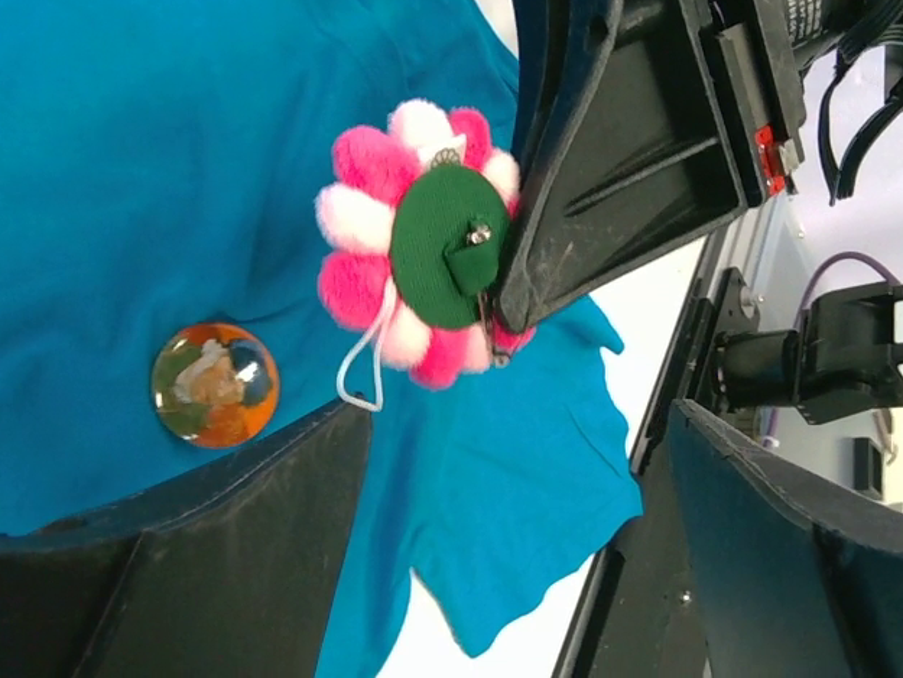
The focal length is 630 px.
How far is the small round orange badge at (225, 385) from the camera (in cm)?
20.3
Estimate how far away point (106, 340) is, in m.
0.192
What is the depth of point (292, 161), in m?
0.246
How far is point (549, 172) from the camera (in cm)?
16.4
